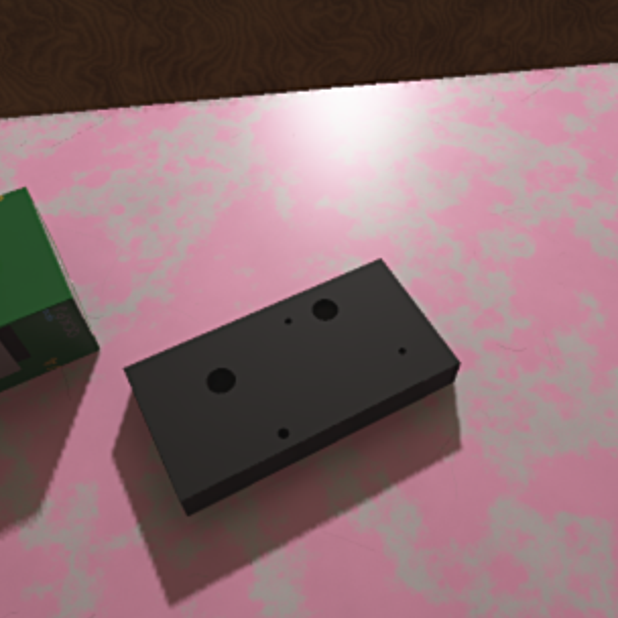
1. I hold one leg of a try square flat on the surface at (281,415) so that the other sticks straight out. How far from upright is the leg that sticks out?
0 degrees
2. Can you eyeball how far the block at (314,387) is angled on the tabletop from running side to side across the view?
28 degrees
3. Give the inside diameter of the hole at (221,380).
1.6 cm
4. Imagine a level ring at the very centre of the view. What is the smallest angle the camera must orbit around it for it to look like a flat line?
55 degrees
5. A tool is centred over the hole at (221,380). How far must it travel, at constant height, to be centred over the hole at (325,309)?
7.5 cm
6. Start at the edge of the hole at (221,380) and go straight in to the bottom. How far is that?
1.4 cm
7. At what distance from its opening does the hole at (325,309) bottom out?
0.9 cm
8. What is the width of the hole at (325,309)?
1.6 cm
